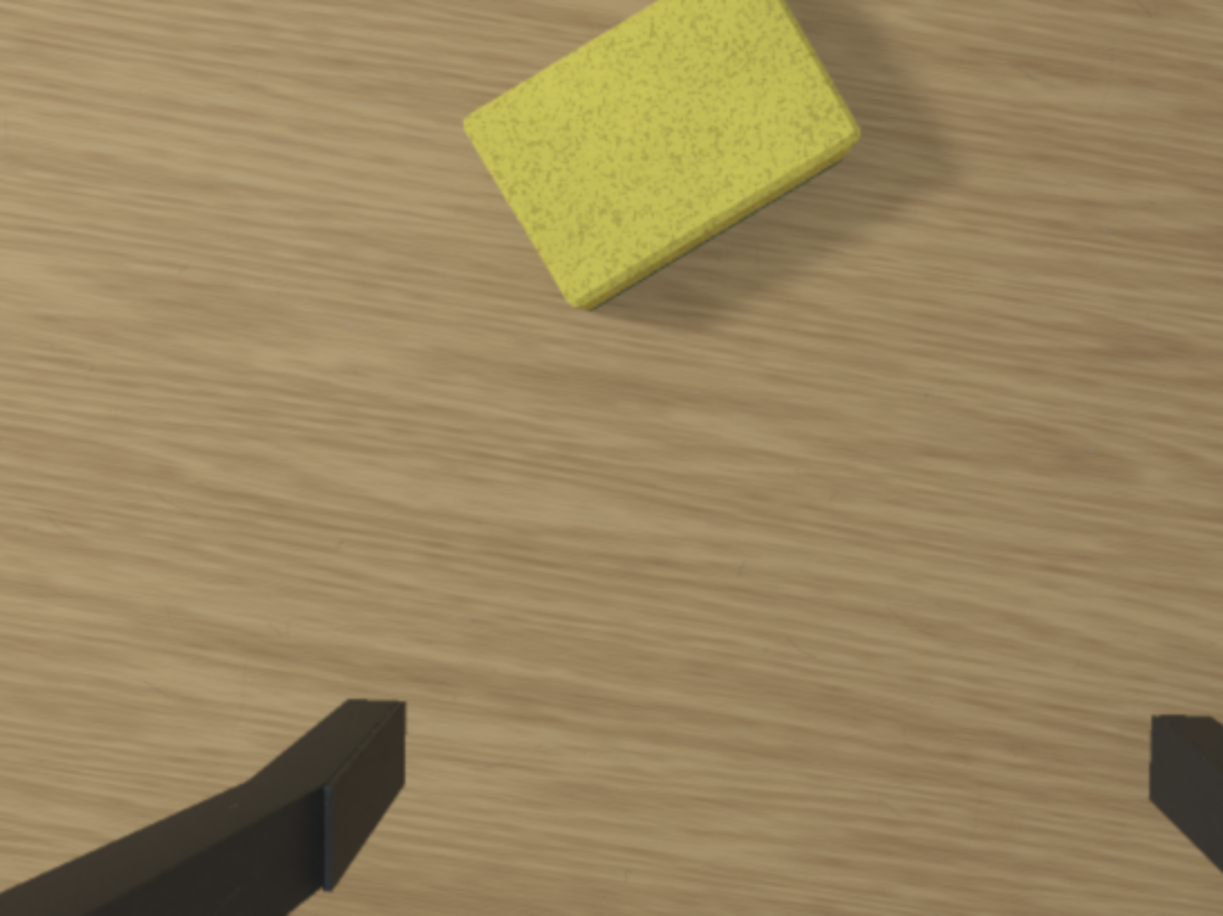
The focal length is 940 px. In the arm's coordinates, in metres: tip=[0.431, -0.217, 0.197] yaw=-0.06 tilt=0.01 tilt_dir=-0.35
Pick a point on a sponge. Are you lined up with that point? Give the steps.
Sponge: at (664, 131)
Spot straight below the gripper: (735, 541)
Offset right in the image ≈ -0.022 m
Offset up in the image ≈ 0.109 m
Image right, in the arm's axes = (cos(yaw), sin(yaw)) = (cos(-0.06), sin(-0.06)) = (0.998, -0.060)
Image up, in the arm's axes = (-sin(yaw), cos(yaw)) = (0.060, 0.998)
Move = offset right * image right + offset up * image up = -0.022 * (0.998, -0.060) + 0.109 * (0.060, 0.998) = (-0.015, 0.110) m
Target = tip + move = (0.431, -0.217) + (-0.015, 0.110) = (0.416, -0.107) m
Length of the move = sqrt((-0.015)^2 + 0.110^2) = 0.111 m
Lined up (within 0.02 m)? 0.111 >= 0.02, so no
